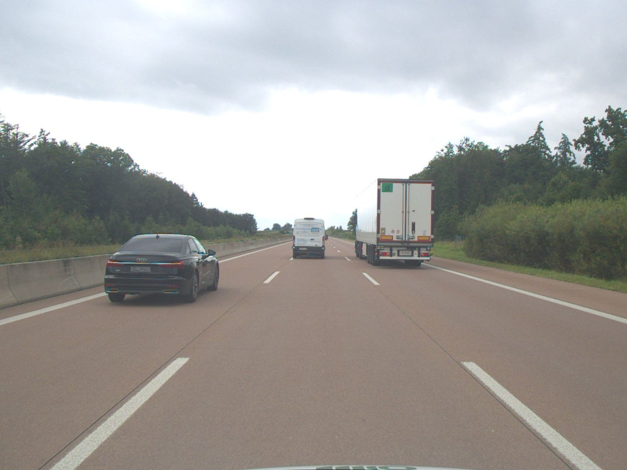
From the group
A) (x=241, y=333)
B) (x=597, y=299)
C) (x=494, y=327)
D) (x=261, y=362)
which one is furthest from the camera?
(x=597, y=299)

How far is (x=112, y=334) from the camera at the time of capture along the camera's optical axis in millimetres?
9678

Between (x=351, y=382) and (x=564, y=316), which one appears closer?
(x=351, y=382)

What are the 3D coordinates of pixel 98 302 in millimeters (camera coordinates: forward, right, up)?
(10671, -3574, -1081)

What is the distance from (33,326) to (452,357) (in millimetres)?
6815

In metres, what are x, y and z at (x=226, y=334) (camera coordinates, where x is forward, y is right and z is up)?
(9.69, -1.32, -1.44)

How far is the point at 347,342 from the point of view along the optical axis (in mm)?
9006

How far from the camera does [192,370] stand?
23.5 feet

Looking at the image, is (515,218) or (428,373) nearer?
(428,373)

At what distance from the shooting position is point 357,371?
7.24 metres

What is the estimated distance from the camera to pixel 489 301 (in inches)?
578

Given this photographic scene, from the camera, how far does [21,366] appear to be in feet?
23.7

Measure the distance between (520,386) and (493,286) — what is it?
12842 millimetres

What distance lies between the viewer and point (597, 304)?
14.3 m

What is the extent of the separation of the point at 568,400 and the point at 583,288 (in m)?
13.6

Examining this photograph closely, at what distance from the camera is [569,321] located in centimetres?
1136

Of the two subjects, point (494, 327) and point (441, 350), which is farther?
point (494, 327)

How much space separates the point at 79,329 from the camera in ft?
33.2

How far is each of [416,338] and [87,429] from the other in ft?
18.1

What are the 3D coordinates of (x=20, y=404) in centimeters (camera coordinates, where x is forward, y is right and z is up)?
(576, -262, -145)

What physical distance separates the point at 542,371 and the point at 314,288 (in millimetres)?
11199

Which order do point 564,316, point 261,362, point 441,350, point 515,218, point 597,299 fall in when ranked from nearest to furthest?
1. point 261,362
2. point 441,350
3. point 564,316
4. point 597,299
5. point 515,218

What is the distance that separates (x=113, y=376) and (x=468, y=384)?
3.73 meters
